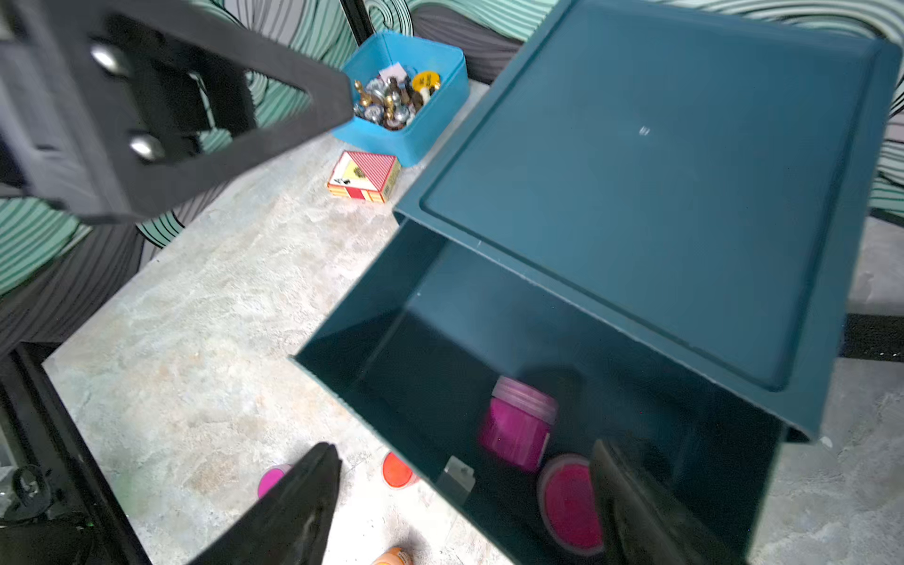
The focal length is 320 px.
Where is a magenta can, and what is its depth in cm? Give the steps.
Position in the image: (522, 410)
Edges: (487, 413), (549, 435)
Size in pixels = sqrt((549 - 487)^2 + (435 - 413)^2) = 66 px
Physical size: about 3.4 cm
Distance from the camera = focal length * physical size / size in pixels = 320 * 3.4 / 66 = 16.5 cm
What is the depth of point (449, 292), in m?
0.221
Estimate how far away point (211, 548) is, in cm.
6.4
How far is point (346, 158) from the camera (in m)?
0.485
